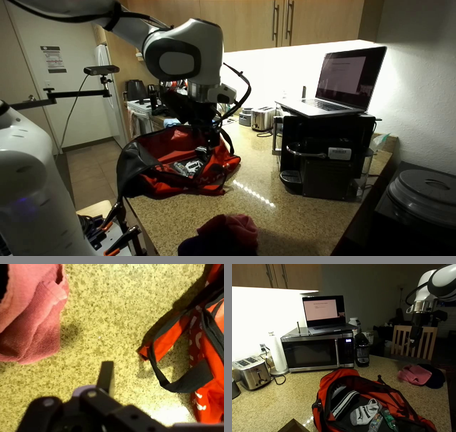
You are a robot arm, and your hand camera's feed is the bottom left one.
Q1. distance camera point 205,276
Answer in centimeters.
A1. 41.8 cm

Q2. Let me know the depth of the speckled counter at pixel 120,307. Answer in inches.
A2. 16.2 in

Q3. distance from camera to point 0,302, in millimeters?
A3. 278 mm

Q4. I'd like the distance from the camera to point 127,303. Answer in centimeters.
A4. 41.1 cm

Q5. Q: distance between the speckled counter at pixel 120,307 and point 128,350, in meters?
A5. 0.080 m

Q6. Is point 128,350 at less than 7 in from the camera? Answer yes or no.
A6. No

